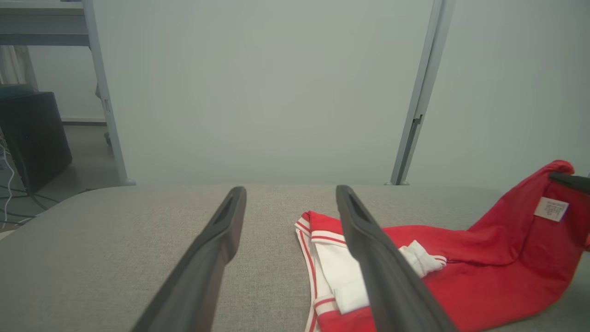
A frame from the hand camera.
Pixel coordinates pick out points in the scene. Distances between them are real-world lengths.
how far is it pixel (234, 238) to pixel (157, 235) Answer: Roughly 30.0 cm.
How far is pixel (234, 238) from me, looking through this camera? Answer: Roughly 7.9 cm.
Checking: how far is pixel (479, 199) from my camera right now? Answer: Roughly 49.4 cm.
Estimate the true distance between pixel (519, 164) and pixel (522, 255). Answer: Roughly 89.4 cm.
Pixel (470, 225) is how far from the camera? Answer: Roughly 38.3 cm.
